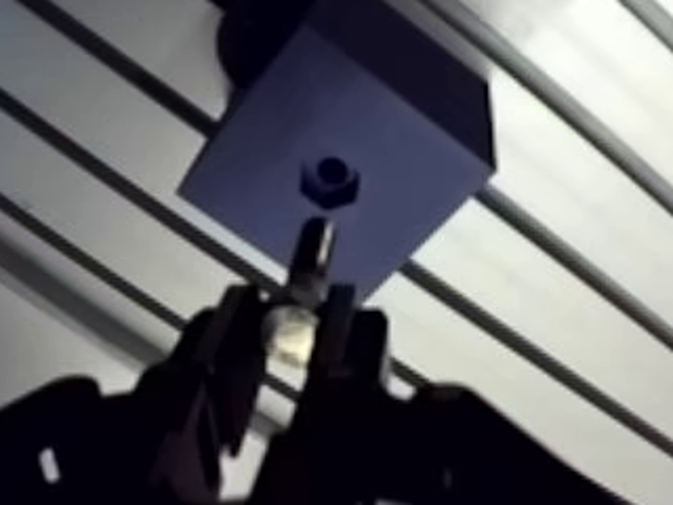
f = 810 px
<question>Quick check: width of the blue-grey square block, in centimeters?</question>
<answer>7.4 centimetres</answer>
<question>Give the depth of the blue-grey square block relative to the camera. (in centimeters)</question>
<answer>23.6 centimetres</answer>
